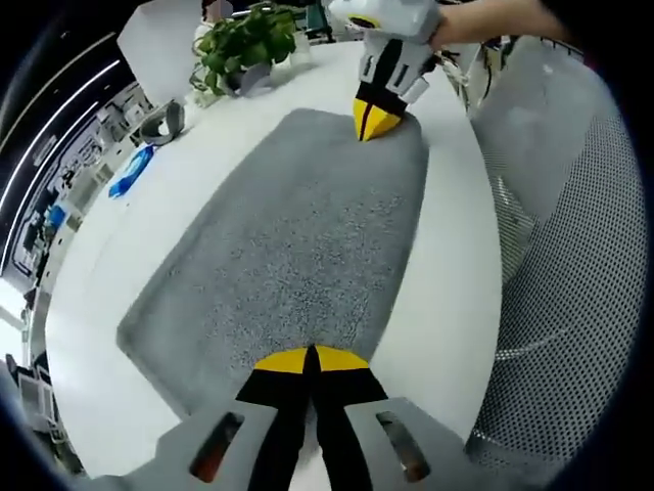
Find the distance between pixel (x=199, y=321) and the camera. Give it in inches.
about 5.4 inches

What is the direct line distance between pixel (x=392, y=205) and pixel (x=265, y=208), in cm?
about 10.6 centimeters

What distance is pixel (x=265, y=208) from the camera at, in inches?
about 7.1 inches

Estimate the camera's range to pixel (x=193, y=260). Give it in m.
about 0.168 meters

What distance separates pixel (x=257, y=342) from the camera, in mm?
about 124 millimeters

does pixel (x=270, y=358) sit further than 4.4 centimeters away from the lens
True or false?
true

